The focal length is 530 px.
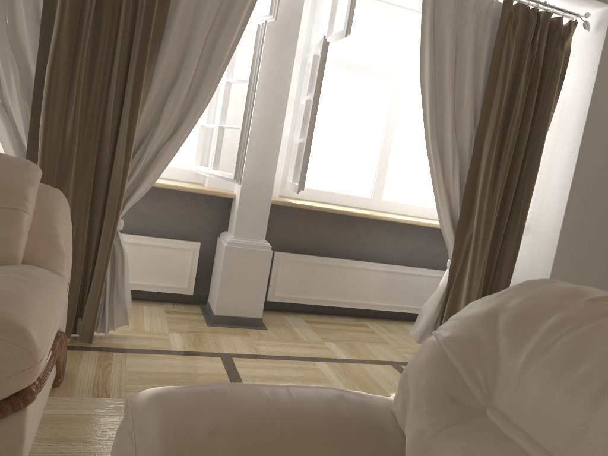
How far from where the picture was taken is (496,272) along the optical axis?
11.1 ft

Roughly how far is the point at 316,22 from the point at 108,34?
158 cm

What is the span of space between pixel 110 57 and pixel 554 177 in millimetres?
2750

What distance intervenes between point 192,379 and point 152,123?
4.21 feet

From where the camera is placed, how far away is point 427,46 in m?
3.02

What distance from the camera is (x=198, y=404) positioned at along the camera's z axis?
1.03 meters

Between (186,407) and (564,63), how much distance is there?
3200 millimetres

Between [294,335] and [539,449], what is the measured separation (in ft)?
8.23

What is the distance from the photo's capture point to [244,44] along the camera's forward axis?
11.2ft

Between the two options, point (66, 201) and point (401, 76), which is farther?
point (401, 76)

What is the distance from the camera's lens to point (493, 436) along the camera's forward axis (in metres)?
0.90

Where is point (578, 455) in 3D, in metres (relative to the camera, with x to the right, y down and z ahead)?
(0.40, 0.33, 0.78)

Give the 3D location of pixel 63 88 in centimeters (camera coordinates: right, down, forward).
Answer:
(-110, -64, 240)

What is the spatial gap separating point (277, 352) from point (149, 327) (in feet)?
2.44

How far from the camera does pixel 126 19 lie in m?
2.46

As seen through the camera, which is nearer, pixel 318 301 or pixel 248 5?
pixel 248 5

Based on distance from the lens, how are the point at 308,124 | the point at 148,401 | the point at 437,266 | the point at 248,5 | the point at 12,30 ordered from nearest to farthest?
the point at 148,401, the point at 12,30, the point at 248,5, the point at 308,124, the point at 437,266

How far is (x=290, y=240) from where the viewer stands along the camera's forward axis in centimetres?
373

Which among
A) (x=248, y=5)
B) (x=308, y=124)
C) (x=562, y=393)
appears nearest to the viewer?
(x=562, y=393)

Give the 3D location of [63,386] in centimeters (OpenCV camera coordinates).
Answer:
(-98, 64, 215)

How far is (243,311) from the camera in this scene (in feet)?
10.7

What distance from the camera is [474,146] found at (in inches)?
124

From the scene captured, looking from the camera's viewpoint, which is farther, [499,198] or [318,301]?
[318,301]
